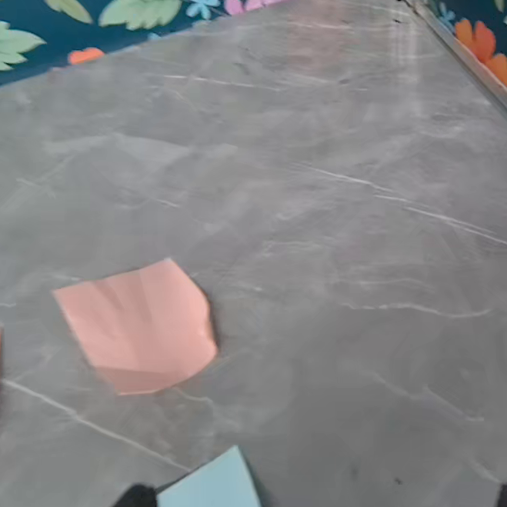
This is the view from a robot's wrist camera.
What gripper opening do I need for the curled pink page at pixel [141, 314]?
7.9 cm wide.

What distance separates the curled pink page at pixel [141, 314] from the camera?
About 30.8 cm.

